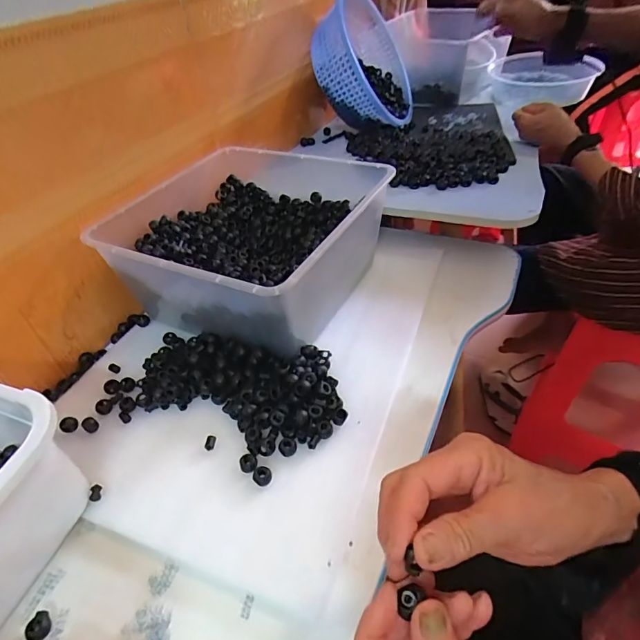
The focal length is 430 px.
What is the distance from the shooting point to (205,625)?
1.106ft

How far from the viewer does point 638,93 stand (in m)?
1.73

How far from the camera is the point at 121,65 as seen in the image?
0.62 meters

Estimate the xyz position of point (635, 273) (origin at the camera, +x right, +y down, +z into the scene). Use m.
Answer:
(0.521, -0.077, 0.717)

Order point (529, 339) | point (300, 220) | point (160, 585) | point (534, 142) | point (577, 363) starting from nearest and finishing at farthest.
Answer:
1. point (160, 585)
2. point (300, 220)
3. point (534, 142)
4. point (577, 363)
5. point (529, 339)

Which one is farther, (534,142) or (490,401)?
(490,401)

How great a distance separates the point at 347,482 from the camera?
0.41 metres

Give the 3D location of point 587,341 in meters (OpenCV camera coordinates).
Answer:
(0.527, 0.043, 0.857)

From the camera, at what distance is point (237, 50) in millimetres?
841

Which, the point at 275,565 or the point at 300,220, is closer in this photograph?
the point at 275,565

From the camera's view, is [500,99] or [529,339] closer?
[500,99]

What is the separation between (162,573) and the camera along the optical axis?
0.37 meters

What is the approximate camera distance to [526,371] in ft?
4.20

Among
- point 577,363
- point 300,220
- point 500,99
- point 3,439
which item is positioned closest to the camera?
point 3,439

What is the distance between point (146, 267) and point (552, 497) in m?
0.43

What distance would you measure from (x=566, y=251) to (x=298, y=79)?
65.4cm

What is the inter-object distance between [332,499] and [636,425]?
1119 millimetres

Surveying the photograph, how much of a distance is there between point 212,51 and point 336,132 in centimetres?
30.0

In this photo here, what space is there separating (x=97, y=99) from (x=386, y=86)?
24.99 inches

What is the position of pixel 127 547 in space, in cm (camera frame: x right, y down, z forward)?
(-17.2, 20.2, 38.7)

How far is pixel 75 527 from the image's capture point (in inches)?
15.90

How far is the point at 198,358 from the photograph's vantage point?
51.0cm

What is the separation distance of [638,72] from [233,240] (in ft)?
5.96
